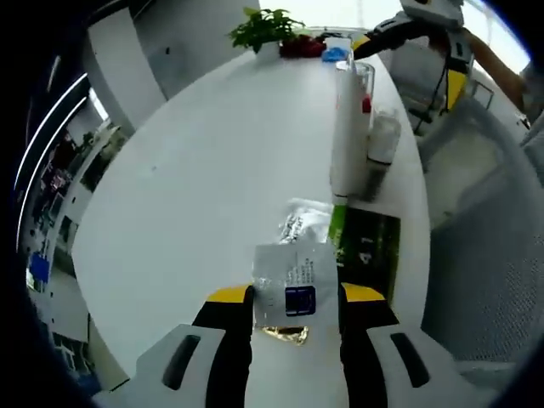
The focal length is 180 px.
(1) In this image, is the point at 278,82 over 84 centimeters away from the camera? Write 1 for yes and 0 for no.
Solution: 0
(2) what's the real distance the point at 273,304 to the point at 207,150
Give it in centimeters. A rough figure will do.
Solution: approximately 35 centimeters
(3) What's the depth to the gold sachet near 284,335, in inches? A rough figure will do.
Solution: approximately 7 inches
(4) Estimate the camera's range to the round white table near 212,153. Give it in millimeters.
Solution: approximately 345 millimeters
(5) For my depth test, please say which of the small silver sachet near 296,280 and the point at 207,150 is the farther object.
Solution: the point at 207,150
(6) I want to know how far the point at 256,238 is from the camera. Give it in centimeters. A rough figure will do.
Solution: approximately 23 centimeters
